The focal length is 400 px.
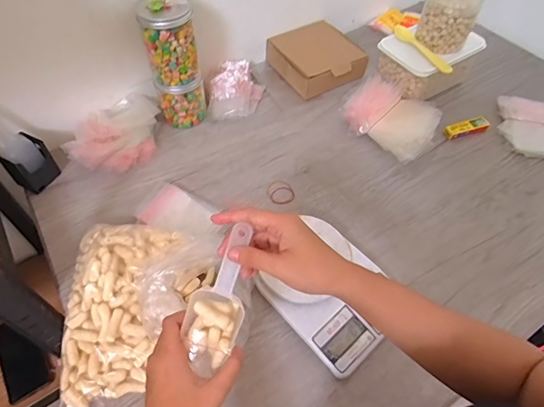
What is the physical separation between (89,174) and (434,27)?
69.7 centimetres

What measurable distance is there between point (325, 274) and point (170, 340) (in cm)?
16.5

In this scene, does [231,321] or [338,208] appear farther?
[338,208]

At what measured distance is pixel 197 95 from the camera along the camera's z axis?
74.4 cm

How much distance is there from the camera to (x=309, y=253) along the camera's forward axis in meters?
0.367

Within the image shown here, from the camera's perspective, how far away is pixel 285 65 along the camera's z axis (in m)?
0.831

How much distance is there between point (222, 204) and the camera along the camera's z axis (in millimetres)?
678

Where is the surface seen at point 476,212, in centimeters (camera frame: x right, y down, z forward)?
(34.5, 1.4, 69.7)

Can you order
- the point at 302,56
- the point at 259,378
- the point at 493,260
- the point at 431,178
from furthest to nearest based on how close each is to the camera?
1. the point at 302,56
2. the point at 431,178
3. the point at 493,260
4. the point at 259,378

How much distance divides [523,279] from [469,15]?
0.467 metres

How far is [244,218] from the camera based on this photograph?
37.9cm

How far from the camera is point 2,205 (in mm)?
769

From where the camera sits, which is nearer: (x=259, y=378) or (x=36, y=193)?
(x=259, y=378)

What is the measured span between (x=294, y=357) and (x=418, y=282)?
0.751 feet

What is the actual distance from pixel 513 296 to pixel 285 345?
35.5 centimetres

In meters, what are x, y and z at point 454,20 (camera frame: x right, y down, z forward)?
(0.334, -0.336, 0.723)

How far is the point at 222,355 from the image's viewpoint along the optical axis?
396mm

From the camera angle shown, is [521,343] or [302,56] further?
[302,56]

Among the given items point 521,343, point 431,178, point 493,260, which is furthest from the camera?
point 431,178

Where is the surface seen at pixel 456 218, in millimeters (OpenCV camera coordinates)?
(309, 24, 691)

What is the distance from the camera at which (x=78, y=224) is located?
2.119 ft

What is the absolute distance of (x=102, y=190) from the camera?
0.684 meters

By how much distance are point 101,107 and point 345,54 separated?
1.659ft
